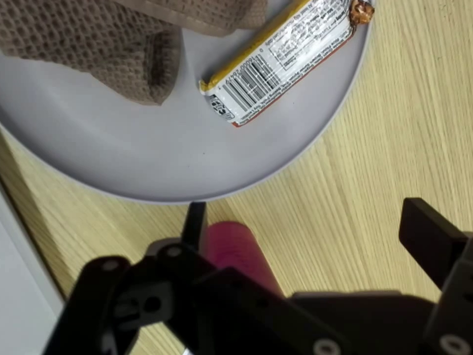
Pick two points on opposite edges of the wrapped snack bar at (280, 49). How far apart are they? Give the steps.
Physical span ≈ 4.1 cm
Edges: (264, 29), (304, 77)
Span in the image = √((304 - 264)² + (77 - 29)²) = 62 px
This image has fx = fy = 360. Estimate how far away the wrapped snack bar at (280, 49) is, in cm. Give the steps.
Depth = focal length × physical span / span in the image = 360 × 4.1 / 62 = 23.8 cm
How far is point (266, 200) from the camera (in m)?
0.32
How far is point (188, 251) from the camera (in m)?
0.11
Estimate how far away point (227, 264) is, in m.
0.28
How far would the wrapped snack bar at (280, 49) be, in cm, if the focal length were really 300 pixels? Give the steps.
Depth = focal length × physical span / span in the image = 300 × 4.1 / 62 = 19.8 cm
